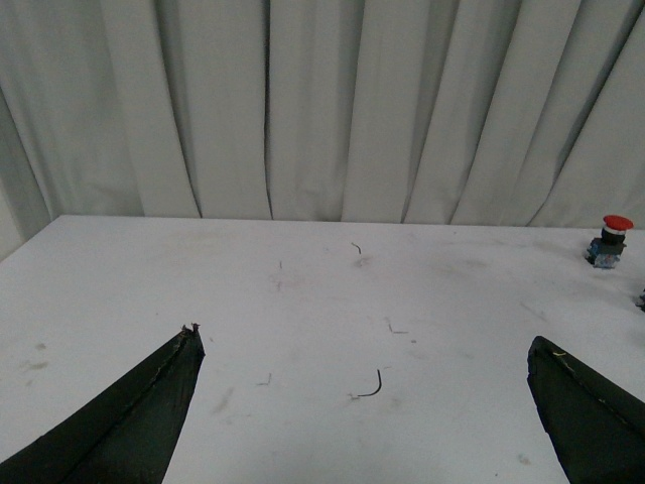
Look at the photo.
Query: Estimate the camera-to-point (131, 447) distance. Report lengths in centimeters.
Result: 7.2 centimetres
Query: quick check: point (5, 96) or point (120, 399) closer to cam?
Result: point (120, 399)
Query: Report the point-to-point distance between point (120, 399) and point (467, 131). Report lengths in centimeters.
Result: 62.1 centimetres
